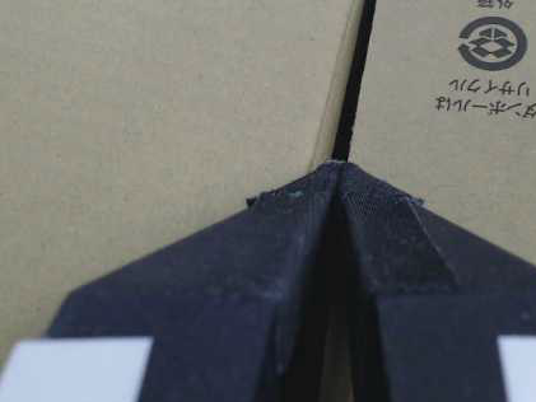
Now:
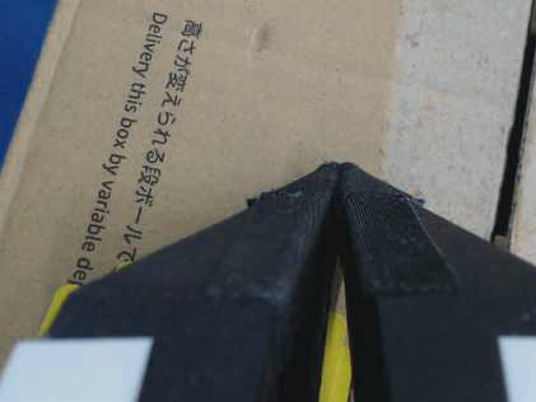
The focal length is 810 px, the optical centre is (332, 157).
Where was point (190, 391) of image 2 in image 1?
on the gripper
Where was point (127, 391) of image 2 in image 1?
on the gripper
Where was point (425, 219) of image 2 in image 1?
on the gripper
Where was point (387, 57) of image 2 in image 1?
out of view
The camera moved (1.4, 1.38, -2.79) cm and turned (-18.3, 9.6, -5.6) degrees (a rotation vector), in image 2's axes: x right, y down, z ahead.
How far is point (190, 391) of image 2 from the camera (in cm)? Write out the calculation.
Match in image 1: it moves with the camera, so can't triangulate
Estimated depth: about 6.6 cm
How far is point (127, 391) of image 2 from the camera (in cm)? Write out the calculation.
Match in image 1: it moves with the camera, so can't triangulate
Estimated depth: about 6.6 cm
